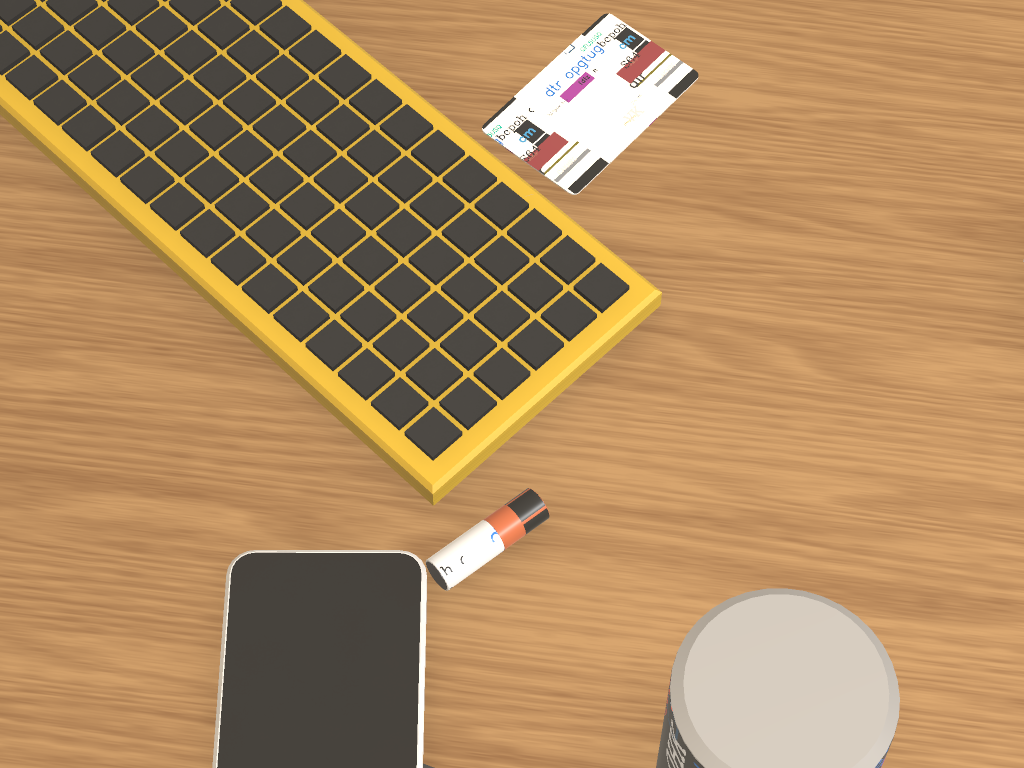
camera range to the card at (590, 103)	97.3 centimeters
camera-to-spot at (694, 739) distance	71.2 centimeters
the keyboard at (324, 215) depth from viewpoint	92.7 centimeters
